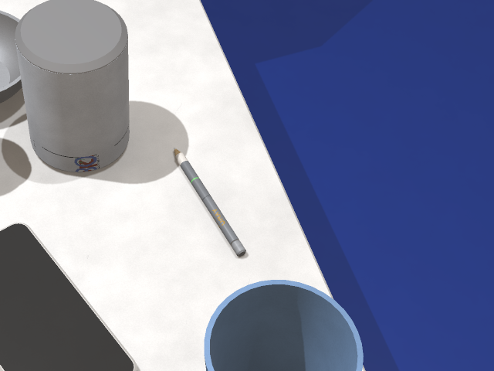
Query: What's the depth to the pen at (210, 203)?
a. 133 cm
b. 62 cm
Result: b.
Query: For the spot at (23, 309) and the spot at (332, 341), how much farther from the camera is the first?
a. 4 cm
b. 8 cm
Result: b.
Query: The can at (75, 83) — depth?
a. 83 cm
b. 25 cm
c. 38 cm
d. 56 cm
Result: d.
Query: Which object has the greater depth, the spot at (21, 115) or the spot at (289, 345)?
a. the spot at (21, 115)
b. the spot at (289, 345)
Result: a.
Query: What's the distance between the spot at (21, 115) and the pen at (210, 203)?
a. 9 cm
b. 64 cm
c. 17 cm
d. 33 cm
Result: c.
